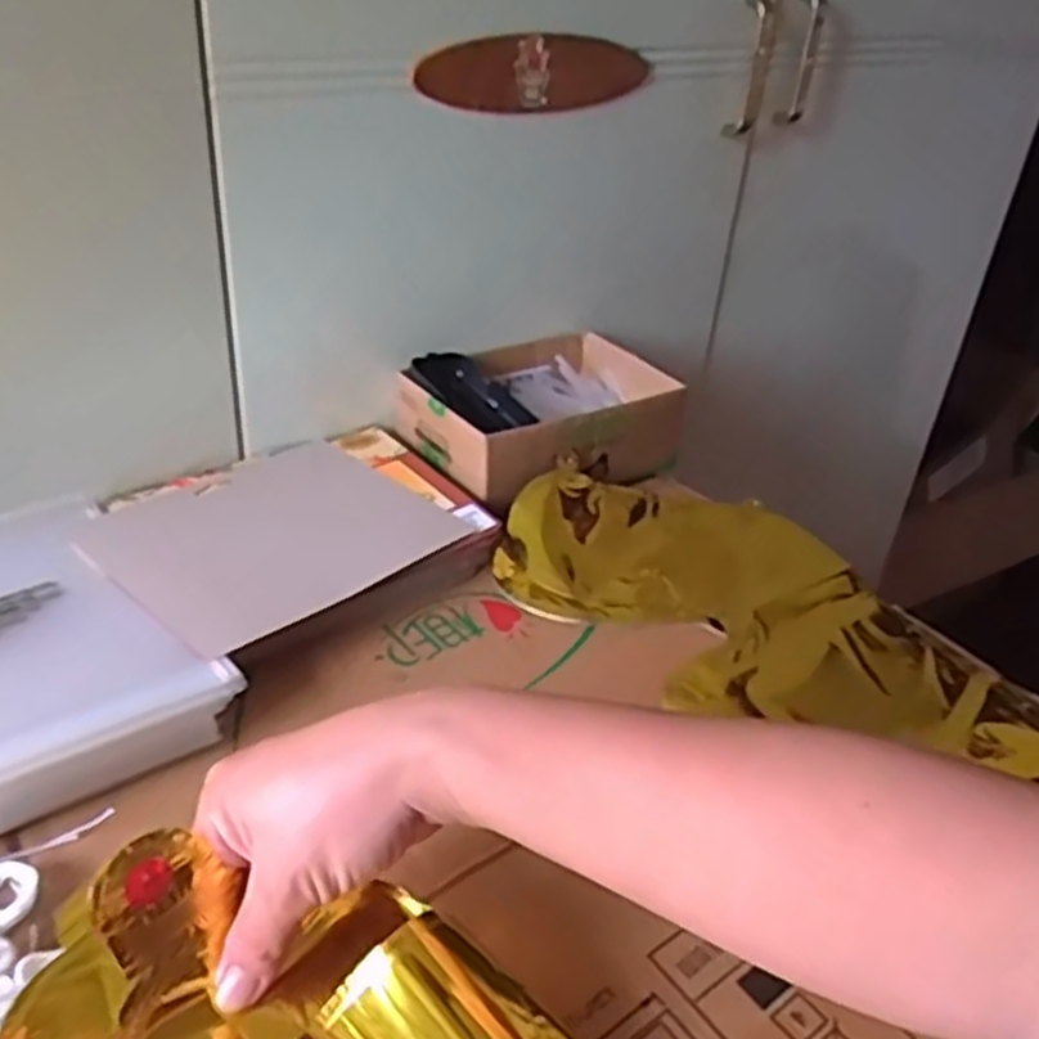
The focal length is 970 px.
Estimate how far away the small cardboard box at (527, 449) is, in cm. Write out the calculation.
Edges: (417, 450), (685, 386)
Physical span ≈ 20.7 cm
Span in pixels = √((685 - 417)² + (450 - 386)²) = 276 px
Distance from the camera = focal length × physical span / span in pixels = 970 × 20.7 / 276 = 72.8 cm
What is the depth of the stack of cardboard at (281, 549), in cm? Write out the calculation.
Edges: (76, 544), (487, 538)
Physical span ≈ 26.3 cm
Span in pixels = √((487 - 76)² + (544 - 538)²) = 411 px
Distance from the camera = focal length × physical span / span in pixels = 970 × 26.3 / 411 = 62.1 cm
